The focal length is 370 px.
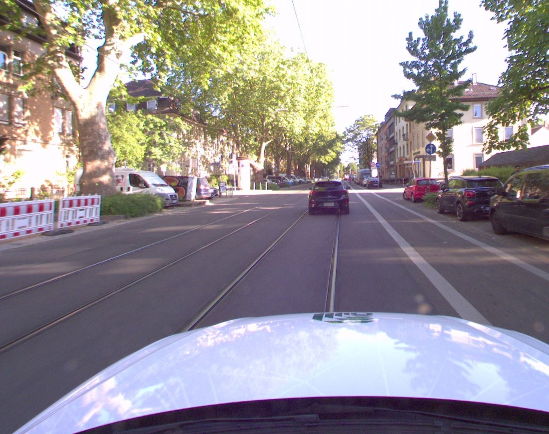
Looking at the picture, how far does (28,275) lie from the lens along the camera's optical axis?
725 centimetres

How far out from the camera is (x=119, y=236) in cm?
1206

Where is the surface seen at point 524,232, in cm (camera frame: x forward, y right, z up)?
(779, 582, -39)

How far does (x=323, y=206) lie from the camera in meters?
14.3

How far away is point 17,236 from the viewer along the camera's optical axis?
38.7 feet

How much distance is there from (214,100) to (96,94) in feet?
83.6

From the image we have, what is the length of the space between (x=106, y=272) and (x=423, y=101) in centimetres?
1606

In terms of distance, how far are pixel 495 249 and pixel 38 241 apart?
491 inches

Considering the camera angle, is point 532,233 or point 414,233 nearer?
point 532,233

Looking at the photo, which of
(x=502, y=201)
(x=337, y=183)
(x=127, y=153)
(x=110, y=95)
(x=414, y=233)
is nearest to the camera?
(x=502, y=201)

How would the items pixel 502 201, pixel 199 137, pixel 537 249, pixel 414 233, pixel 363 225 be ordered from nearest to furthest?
pixel 537 249
pixel 502 201
pixel 414 233
pixel 363 225
pixel 199 137

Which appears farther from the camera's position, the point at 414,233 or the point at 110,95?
the point at 110,95

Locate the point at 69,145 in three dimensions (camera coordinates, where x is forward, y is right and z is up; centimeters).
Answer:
(3323, -1650, 603)

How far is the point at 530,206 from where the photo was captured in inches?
279

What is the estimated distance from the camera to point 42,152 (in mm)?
30764

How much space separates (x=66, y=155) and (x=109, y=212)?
20.1 meters

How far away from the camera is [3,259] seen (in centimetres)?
952

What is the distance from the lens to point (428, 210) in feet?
52.8

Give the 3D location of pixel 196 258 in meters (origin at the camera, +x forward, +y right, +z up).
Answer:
(7.72, -1.44, -0.77)

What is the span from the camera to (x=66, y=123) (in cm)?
3308

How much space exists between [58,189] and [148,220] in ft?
61.8

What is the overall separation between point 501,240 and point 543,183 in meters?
2.16

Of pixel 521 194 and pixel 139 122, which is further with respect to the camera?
pixel 139 122
